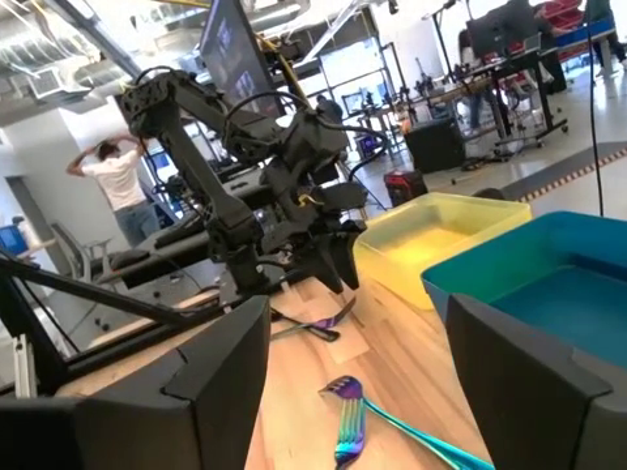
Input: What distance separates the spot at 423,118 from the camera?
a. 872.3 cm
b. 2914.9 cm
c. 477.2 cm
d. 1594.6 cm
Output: c
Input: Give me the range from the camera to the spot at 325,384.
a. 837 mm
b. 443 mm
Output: b
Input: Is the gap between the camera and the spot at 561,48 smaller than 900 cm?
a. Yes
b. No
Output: a
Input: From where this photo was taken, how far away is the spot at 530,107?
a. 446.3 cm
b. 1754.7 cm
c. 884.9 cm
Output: a
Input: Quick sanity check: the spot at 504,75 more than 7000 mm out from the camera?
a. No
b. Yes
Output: a
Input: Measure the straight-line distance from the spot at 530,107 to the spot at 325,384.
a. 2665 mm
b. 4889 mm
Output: b
